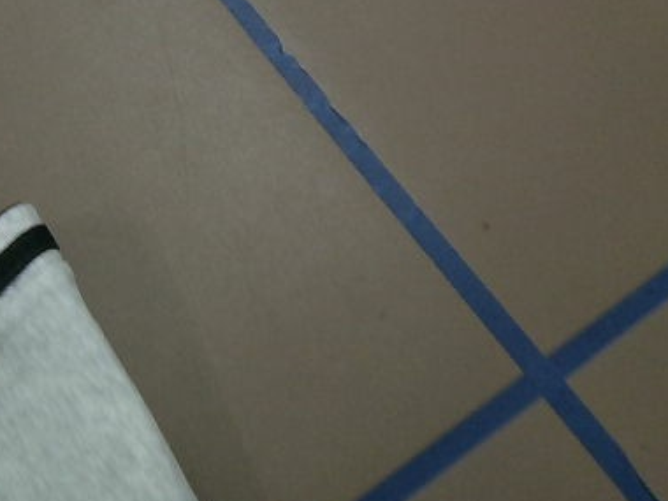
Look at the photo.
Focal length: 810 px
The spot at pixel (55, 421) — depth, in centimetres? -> Approx. 30 centimetres
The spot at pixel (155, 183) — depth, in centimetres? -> Approx. 34 centimetres
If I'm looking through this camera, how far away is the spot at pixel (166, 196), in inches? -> Approx. 13 inches
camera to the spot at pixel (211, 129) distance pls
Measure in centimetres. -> Approx. 34 centimetres
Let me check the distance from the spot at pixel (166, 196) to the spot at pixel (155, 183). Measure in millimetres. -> Approx. 8 millimetres
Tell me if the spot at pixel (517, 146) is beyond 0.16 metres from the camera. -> Yep
